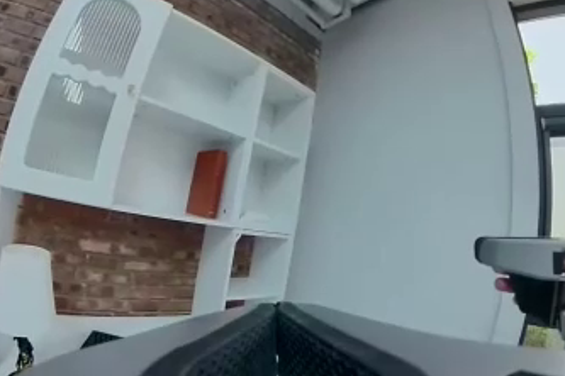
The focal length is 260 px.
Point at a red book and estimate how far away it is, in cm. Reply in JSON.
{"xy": [207, 183], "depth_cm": 91.8}
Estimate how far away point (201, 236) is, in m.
1.09
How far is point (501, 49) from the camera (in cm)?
79.7
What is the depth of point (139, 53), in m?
0.63
